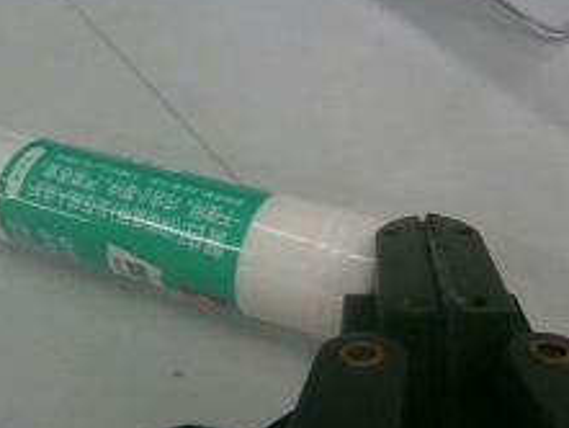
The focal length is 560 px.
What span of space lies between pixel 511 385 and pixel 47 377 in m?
0.105

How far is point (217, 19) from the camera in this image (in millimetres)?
167

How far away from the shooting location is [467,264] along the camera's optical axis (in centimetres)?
8.2

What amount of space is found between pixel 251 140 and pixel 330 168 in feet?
0.075

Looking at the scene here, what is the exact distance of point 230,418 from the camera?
0.385 ft

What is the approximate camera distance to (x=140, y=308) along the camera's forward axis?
0.436 ft

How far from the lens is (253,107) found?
0.150 metres

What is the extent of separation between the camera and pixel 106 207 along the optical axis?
12.1 cm

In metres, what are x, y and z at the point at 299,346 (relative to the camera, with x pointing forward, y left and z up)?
(0.121, -0.004, -0.029)

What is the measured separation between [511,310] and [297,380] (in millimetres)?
59

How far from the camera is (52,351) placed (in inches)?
5.25

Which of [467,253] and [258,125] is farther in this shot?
[258,125]

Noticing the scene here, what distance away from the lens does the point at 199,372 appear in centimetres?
12.3

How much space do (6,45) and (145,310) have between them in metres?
0.099

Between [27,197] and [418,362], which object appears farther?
[27,197]

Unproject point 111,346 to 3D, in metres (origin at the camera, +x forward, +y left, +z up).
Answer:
(0.131, 0.038, -0.030)

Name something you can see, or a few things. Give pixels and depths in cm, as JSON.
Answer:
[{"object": "glue stick", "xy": [148, 233], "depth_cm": 11.7}]

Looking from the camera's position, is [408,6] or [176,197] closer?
[176,197]
